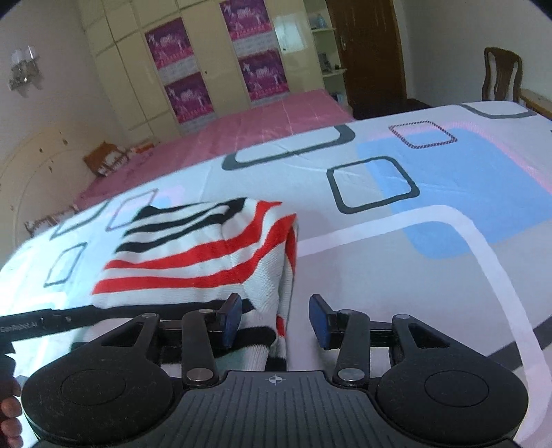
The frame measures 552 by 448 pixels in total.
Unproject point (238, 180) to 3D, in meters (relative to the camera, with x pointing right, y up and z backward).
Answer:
(-0.062, 0.096, -0.416)

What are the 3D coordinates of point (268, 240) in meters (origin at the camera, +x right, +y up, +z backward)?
(-0.007, -0.002, -0.227)

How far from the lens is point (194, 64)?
1.908 m

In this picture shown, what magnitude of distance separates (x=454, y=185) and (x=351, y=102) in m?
2.877

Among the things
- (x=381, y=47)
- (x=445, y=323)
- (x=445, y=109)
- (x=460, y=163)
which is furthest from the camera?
(x=381, y=47)

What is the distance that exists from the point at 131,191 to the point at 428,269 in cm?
60.5

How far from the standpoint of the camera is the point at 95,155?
1614 millimetres

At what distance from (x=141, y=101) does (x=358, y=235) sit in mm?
2648

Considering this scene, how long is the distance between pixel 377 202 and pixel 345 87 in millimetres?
2900

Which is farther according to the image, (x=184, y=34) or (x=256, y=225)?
(x=184, y=34)

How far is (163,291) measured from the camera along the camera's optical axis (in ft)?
0.627

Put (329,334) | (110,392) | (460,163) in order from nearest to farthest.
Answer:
(110,392) < (329,334) < (460,163)

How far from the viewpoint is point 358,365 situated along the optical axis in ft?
0.202

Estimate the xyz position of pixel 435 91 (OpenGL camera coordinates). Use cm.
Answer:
(175.0, 161.5, -208.7)

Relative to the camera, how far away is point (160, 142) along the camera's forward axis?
92.63 inches

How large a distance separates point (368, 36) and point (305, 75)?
1070mm

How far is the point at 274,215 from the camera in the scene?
25.3 cm

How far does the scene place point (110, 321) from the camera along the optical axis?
170 mm

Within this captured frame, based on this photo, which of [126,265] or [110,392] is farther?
[126,265]

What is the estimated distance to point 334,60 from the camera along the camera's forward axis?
7.543 ft

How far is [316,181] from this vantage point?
0.353m

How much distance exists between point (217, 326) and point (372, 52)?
10.766ft

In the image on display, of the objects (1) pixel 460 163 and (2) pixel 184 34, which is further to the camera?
(2) pixel 184 34
